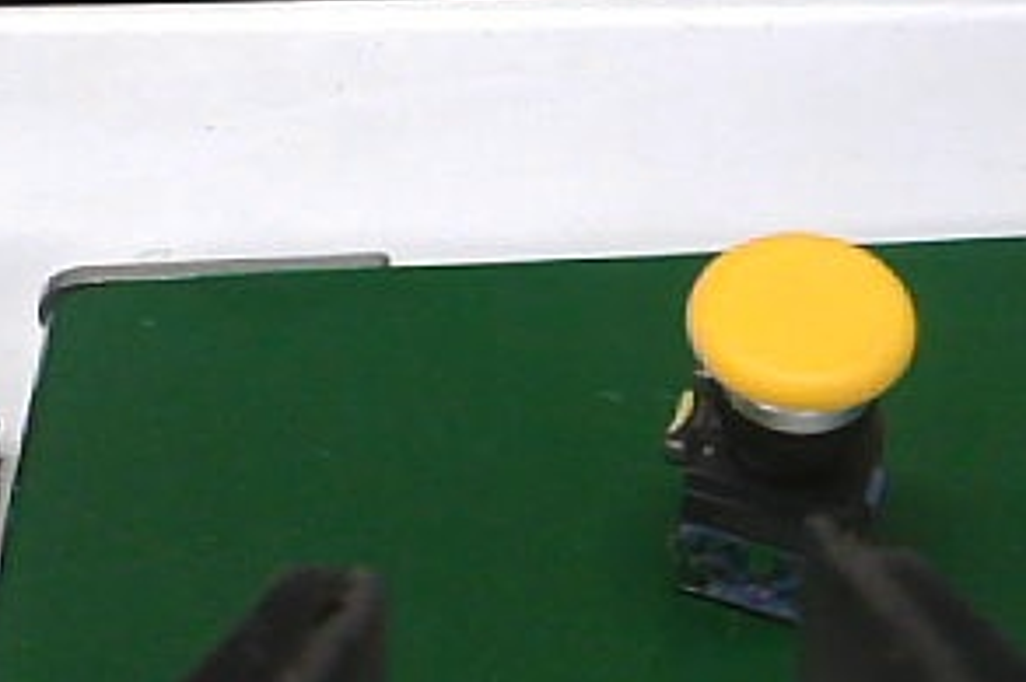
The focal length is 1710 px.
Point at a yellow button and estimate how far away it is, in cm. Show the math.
Location: (803, 323)
Edge pixels: (688, 323), (915, 323)
Apparent size = 915 - 688 = 227 px
Real size ≈ 3.9 cm
Depth = focal length · real size / apparent size = 1710 · 3.9 / 227 = 29.4 cm
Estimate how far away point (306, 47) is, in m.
0.548
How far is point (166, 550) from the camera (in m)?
0.341
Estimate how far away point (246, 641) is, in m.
0.104
